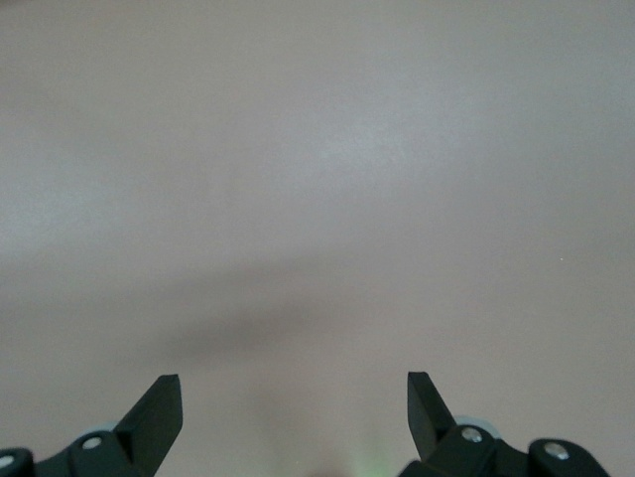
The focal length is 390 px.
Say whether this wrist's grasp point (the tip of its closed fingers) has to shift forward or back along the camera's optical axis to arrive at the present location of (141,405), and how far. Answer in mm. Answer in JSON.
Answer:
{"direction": "back", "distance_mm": 41}

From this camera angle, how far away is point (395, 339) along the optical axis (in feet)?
2.25

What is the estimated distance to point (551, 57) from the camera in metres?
0.63

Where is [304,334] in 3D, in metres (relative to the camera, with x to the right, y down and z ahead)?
(-0.029, 0.169, 0.689)

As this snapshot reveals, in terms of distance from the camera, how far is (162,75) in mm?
642

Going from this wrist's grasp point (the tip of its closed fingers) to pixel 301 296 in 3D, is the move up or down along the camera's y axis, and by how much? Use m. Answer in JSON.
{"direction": "down", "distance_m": 0.040}

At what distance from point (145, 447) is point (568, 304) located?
74.3cm

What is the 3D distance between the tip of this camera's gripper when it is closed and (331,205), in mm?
517

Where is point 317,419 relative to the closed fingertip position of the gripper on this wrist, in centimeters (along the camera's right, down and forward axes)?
(0.5, 27.2, 54.4)

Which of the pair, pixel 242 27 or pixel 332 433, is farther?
pixel 332 433

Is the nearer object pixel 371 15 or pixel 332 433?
pixel 371 15

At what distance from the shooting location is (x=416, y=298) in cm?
67.8

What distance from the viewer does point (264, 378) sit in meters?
0.70

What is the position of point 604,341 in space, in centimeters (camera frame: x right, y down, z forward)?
(50.8, 18.1, 67.9)

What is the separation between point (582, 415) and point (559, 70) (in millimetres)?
611

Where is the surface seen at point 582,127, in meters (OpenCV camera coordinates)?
(0.441, -0.188, 0.638)

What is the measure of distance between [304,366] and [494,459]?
0.63 m

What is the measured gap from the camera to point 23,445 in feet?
2.36

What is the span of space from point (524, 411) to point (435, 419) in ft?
2.36

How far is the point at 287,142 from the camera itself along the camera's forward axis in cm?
65.2

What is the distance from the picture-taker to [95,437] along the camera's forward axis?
0.363 ft

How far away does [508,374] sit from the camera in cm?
68.9

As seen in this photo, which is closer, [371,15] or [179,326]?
[371,15]

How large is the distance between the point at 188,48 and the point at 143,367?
56.6 cm

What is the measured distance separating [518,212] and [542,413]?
37.3cm
